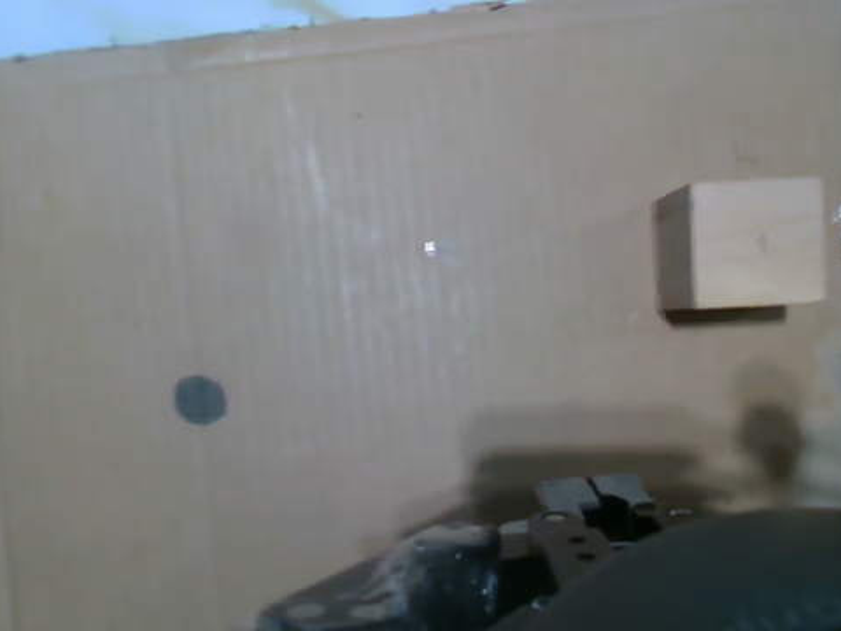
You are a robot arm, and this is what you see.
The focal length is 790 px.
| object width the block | 0.062 m. |
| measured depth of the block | 0.302 m. |
